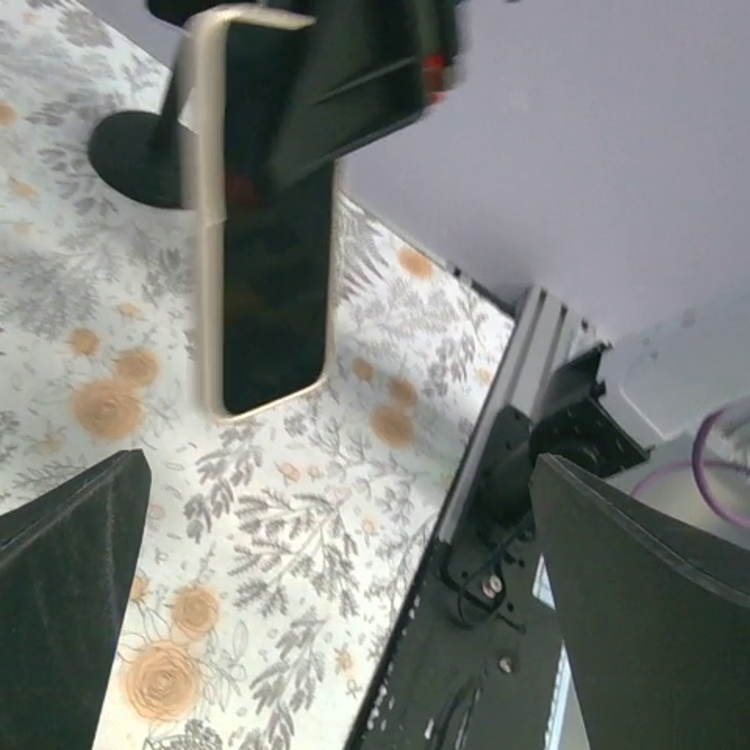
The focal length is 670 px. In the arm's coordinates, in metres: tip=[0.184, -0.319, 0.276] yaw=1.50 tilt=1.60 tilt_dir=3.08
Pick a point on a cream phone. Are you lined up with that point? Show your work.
Cream phone: pixel (264, 227)
Going straight down, the gripper lands at: (96, 743)
Offset right in the image ≈ -0.016 m (measured parallel to the ground, though from here the point appears right of the landing spot)
Offset up in the image ≈ 0.125 m
Image right, in the arm's axes = (cos(yaw), sin(yaw)) = (cos(1.50), sin(1.50)) = (0.071, 0.997)
Image up, in the arm's axes = (-sin(yaw), cos(yaw)) = (-0.997, 0.071)
Move = offset right * image right + offset up * image up = -0.016 * (0.071, 0.997) + 0.125 * (-0.997, 0.071) = (-0.126, -0.007) m
New position = tip + move = (0.184, -0.319) + (-0.126, -0.007) = (0.058, -0.326) m
Length of the move = sqrt((-0.126)^2 + (-0.007)^2) = 0.126 m
Lined up (within 0.02 m)? 0.126 >= 0.02, so no
